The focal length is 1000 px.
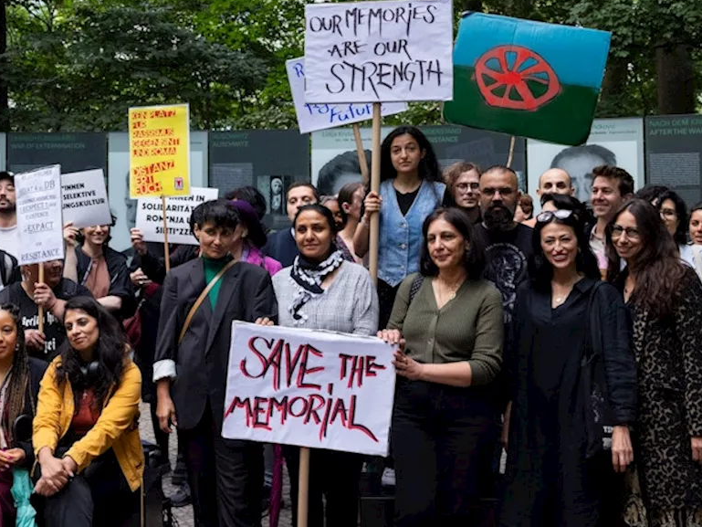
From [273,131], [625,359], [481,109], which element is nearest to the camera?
[625,359]

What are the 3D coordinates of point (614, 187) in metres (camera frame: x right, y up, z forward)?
(1.51, 0.44, 5.89)

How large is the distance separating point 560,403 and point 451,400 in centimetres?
47

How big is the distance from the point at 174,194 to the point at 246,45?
1125cm

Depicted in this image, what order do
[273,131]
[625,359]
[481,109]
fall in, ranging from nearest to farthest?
[625,359], [481,109], [273,131]

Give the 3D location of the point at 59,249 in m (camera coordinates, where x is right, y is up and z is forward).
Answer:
(-1.65, 0.08, 5.56)

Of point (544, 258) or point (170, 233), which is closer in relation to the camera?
point (544, 258)

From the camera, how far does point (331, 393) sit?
4476 mm

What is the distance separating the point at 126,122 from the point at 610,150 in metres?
5.67

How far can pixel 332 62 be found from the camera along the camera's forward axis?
16.9ft

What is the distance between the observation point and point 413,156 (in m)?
5.47

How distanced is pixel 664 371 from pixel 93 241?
400 cm

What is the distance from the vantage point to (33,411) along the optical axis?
4.85 meters

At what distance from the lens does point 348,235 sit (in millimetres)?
6300

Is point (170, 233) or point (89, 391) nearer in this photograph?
point (89, 391)

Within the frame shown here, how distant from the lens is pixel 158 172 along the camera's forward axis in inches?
268

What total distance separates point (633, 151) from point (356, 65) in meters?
6.02

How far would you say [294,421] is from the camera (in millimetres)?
4493

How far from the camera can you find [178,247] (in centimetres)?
718

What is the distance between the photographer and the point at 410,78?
5054 mm

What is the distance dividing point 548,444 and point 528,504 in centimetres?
28

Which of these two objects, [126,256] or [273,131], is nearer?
[126,256]

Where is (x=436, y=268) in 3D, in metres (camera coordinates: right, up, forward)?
(0.39, -0.02, 4.70)
